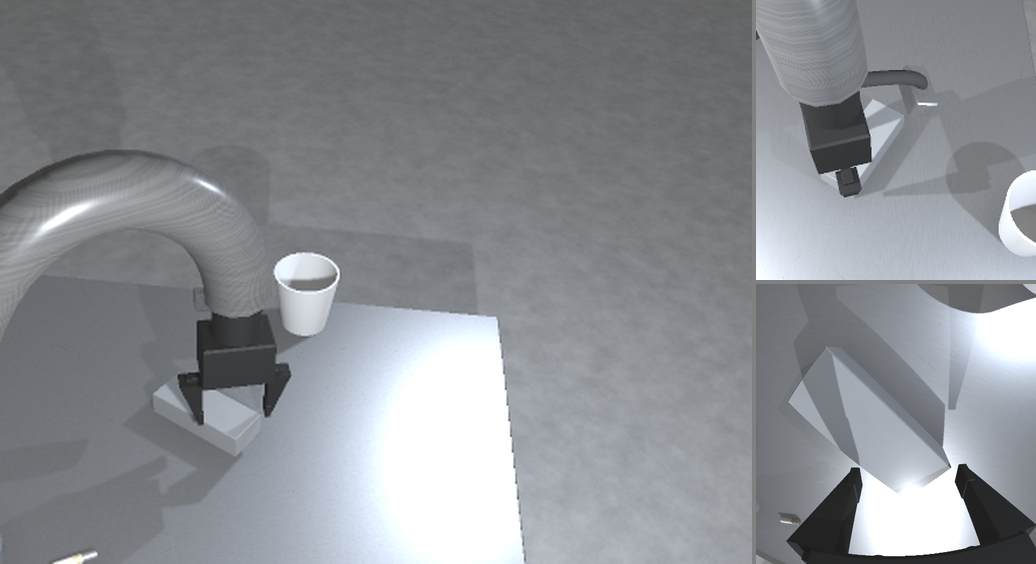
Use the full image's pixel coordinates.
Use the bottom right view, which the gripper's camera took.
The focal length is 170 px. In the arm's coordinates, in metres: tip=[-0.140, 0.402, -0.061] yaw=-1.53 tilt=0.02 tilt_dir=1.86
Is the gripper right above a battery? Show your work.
Battery: pixel (790, 520)
Where the gripper would land: (909, 472)
Error right in the image ~ -0.185 m
Error up in the image ~ -0.140 m
Image right, in the arm's axes = (cos(yaw), sin(yaw)) = (cos(-1.53), sin(-1.53)) = (0.041, -0.999)
Image up, in the arm's axes = (-sin(yaw), cos(yaw)) = (0.999, 0.041)
Move = error right * image right + error up * image up = -0.185 * (0.041, -0.999) + (-0.140) * (0.999, 0.041) = (-0.147, 0.179) m
New position = tip + move = (-0.140, 0.402) + (-0.147, 0.179) = (-0.287, 0.581) m
Distance to move = sqrt((-0.147)**2 + 0.179**2) = 0.232 m
Lined up (within 0.02 m)? 0.232 >= 0.02, so no
